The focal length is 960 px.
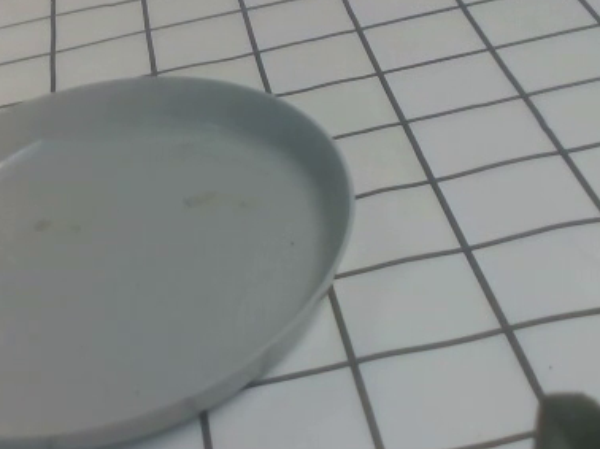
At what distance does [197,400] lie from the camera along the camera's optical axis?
0.922ft

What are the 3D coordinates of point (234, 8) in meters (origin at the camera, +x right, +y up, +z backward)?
(-0.034, 0.109, -0.498)

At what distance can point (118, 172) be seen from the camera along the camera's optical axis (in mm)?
393

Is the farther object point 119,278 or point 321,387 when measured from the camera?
point 119,278

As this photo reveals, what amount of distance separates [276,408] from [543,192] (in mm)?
131

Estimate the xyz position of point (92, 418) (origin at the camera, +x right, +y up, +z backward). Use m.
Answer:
(-0.064, -0.060, -0.293)

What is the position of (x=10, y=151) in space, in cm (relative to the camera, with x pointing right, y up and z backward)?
(-12.3, 3.1, -40.7)

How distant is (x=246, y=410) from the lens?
0.293m

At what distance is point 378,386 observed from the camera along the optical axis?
0.293 metres

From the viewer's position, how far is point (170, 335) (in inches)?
12.45

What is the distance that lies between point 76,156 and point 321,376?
16.6 centimetres

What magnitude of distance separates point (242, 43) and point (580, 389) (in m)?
0.255

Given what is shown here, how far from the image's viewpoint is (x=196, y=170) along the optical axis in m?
0.386

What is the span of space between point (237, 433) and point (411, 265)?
0.291ft

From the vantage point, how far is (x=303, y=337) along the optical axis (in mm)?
314

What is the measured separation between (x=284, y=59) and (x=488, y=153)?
12.0 cm

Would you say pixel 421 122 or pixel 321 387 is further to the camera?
pixel 421 122

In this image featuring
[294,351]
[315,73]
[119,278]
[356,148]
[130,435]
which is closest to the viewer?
[130,435]

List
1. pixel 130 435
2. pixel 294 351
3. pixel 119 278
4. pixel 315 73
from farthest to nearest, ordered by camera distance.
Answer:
1. pixel 315 73
2. pixel 119 278
3. pixel 294 351
4. pixel 130 435

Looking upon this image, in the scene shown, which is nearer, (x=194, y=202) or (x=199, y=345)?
(x=199, y=345)

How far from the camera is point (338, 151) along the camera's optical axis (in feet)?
1.173

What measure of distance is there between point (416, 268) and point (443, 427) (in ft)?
0.224

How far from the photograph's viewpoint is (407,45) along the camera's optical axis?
0.447m
